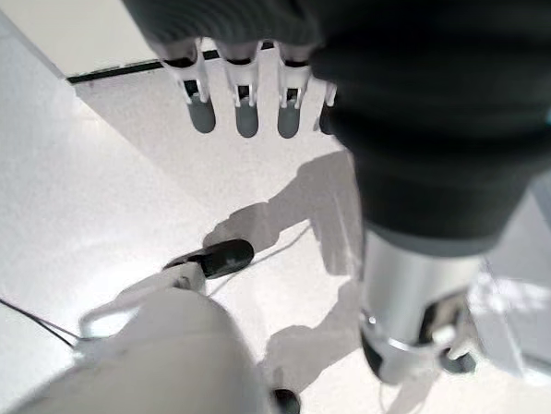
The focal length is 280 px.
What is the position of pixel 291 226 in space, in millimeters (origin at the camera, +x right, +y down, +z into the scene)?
(35, 45, 641)

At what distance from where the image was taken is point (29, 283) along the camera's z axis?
54.4cm

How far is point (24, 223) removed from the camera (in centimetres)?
56.3

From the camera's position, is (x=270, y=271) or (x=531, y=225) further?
(x=270, y=271)

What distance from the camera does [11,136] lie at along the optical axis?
0.59 metres

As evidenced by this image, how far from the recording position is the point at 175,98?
2.166 feet

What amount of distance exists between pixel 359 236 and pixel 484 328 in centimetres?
27.8

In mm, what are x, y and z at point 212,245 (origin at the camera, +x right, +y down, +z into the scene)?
(-135, 81, 596)

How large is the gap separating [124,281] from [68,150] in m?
0.30

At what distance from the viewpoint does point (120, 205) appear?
597 mm

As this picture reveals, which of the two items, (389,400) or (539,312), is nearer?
(539,312)

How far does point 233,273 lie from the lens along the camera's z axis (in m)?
0.60

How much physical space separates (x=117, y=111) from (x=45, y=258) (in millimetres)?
343

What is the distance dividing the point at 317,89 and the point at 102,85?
48.7 centimetres

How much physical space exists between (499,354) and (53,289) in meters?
0.84

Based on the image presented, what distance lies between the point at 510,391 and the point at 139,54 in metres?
1.13

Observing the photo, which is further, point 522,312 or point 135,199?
point 135,199

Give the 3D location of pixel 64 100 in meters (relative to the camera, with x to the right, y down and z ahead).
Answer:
(-0.458, -0.229, 0.623)

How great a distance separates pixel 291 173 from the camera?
665 mm

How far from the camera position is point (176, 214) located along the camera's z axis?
0.61 metres

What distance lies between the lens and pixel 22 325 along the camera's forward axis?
529 millimetres
